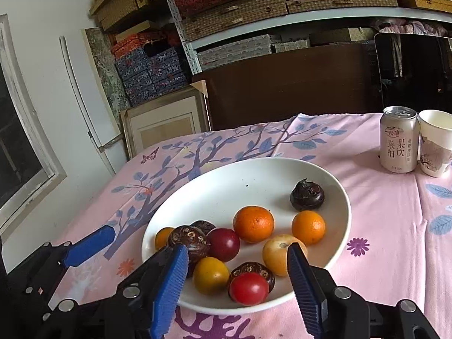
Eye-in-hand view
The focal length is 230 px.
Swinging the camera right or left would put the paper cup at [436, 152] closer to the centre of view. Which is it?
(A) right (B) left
A
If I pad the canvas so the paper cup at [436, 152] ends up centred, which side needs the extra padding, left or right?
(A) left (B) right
B
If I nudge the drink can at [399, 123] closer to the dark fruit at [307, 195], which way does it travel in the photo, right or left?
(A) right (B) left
B
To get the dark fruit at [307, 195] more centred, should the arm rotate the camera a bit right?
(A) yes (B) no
A
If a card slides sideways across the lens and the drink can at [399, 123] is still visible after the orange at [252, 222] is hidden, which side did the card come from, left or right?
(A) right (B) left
B
